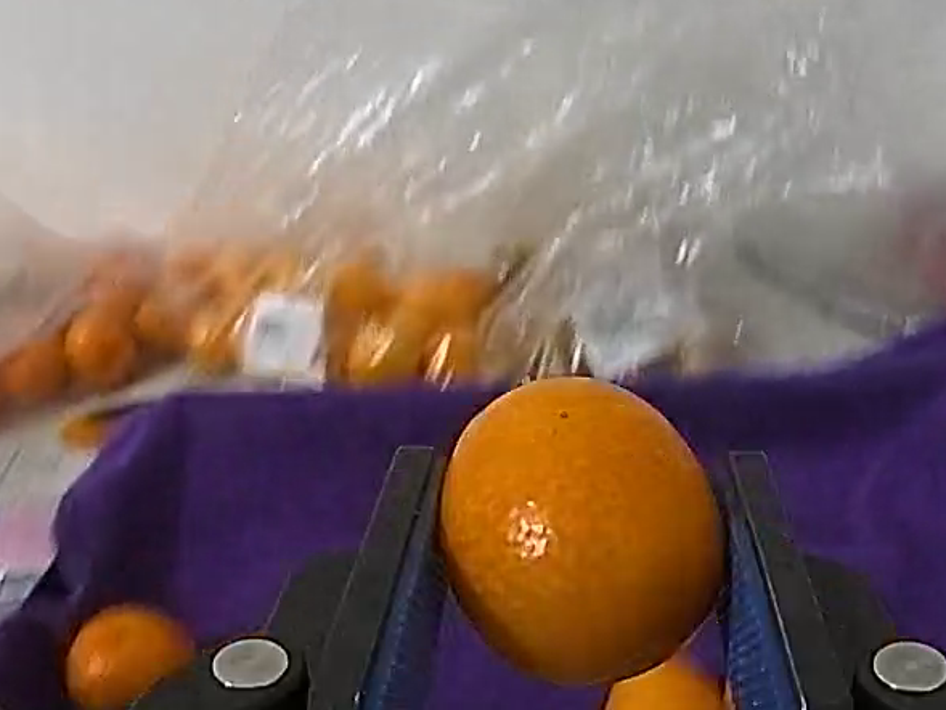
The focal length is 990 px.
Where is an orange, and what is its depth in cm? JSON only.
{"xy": [575, 513], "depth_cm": 9.7}
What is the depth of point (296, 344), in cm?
43.2
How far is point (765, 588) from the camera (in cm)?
8.8
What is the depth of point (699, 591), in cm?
9.9
